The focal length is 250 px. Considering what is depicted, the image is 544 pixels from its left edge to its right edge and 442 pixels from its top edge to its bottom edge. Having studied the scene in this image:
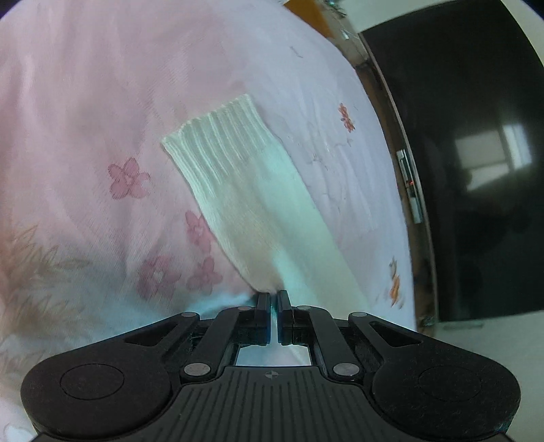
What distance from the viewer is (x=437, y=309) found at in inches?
31.99

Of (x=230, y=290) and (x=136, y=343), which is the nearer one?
(x=136, y=343)

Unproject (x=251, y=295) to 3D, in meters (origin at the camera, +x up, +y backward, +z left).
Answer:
(-0.030, -0.127, 0.011)

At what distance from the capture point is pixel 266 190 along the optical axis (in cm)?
14.2

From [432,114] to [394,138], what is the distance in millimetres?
188

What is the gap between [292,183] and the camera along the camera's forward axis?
16.2 centimetres

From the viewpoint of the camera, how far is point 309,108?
19.4 cm

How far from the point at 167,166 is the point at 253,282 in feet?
0.228

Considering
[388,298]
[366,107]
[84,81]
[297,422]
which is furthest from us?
[366,107]

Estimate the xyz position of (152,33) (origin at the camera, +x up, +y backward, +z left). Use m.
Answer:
(0.105, -0.089, 0.062)

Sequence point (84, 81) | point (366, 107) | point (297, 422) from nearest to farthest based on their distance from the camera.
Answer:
point (297, 422), point (84, 81), point (366, 107)

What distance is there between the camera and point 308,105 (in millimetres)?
195

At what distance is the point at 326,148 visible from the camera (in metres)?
0.205

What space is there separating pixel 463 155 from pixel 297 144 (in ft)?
2.713

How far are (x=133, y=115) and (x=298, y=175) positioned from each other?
0.367ft

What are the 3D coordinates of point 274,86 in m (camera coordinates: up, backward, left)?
(0.108, -0.162, -0.001)

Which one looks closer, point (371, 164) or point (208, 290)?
point (208, 290)

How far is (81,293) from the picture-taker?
0.216 feet

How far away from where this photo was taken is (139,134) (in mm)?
87

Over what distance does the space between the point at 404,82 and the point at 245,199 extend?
3.107ft

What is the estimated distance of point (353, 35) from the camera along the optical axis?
855 millimetres

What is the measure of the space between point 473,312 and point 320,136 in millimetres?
959

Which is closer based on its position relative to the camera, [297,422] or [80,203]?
[297,422]
